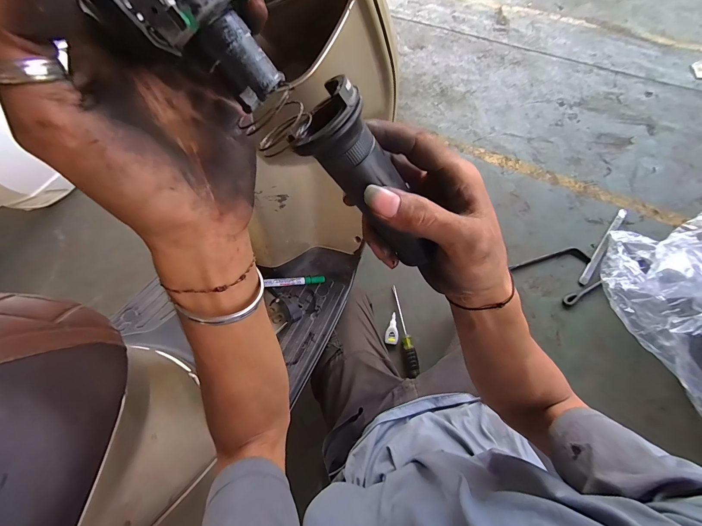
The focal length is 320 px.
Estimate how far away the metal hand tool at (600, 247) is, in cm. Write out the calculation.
Edge pixels: (624, 208), (581, 285)
Physical span across the view ~ 26.0 cm
Span in pixels = sqrt((624 - 581)**2 + (285 - 208)**2) = 88 px
Distance = focal length * physical span / span in pixels = 320 * 26.0 / 88 = 94.5 cm
